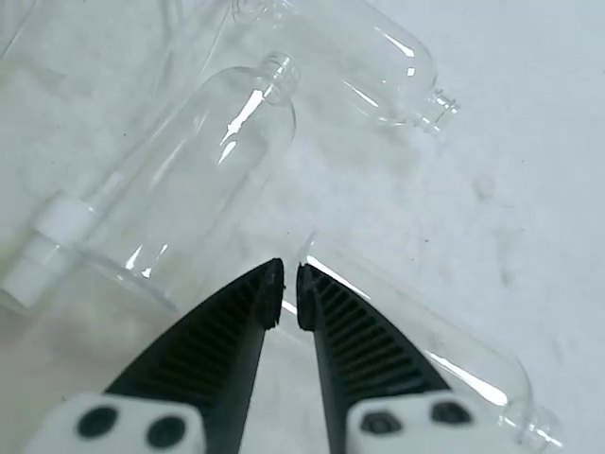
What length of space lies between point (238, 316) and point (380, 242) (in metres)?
0.098

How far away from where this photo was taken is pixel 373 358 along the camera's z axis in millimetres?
95

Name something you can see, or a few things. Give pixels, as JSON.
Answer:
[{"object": "flat-lying bottle", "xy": [425, 350]}]

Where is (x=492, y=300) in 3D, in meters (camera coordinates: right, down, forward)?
(0.083, 0.033, 0.196)

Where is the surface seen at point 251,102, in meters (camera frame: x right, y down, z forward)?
(-0.028, -0.060, 0.206)

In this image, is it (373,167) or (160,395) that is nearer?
(160,395)

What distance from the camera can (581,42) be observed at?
0.287m

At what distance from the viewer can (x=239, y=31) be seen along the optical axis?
0.220m

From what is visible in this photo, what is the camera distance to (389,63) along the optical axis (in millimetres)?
235

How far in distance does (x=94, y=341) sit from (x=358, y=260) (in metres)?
0.109

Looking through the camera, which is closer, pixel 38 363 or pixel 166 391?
pixel 166 391

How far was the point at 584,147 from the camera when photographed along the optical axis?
0.247 m

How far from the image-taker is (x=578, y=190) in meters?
0.232

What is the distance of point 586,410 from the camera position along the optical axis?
18.6 cm

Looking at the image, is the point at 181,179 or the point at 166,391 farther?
the point at 181,179

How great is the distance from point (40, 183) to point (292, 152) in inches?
4.16

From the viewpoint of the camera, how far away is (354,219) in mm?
195

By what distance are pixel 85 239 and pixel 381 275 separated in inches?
4.73
